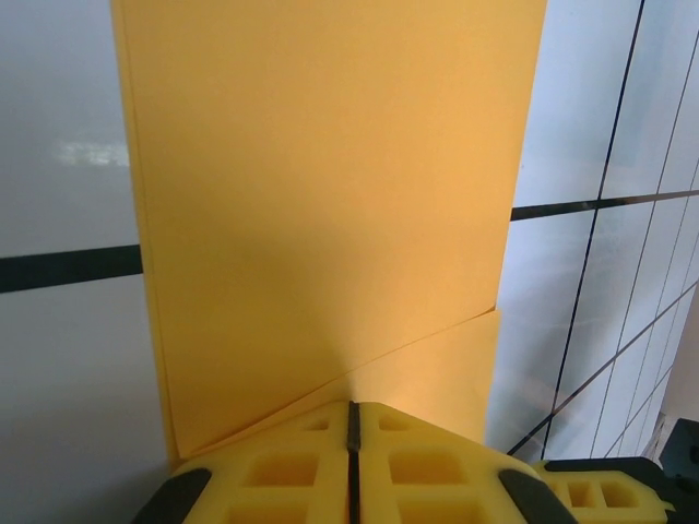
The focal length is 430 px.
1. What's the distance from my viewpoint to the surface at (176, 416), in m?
0.066m
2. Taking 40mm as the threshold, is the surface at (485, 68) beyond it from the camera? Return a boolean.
True
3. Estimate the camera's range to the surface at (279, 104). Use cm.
6.6cm
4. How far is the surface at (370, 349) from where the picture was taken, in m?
0.096m
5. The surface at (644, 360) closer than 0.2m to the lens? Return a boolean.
False
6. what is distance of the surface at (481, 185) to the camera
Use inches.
4.4in
